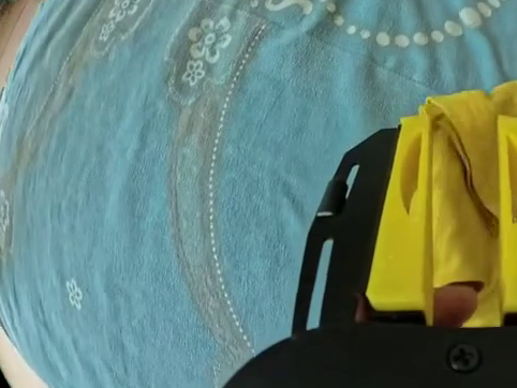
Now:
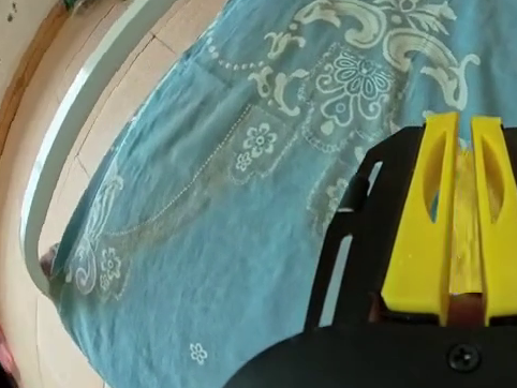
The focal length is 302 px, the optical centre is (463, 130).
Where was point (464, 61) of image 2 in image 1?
out of view
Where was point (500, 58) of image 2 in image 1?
out of view
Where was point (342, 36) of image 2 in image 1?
out of view
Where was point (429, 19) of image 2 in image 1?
out of view
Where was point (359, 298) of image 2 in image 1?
on the gripper
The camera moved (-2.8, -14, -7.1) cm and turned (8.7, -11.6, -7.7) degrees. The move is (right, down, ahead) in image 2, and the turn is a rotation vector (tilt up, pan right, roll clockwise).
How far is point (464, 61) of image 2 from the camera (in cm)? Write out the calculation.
Same point in image 1: out of view, so can't triangulate
Depth ~ 39.5 cm
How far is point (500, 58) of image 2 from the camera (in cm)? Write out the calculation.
Same point in image 1: out of view, so can't triangulate
Depth ~ 40.8 cm
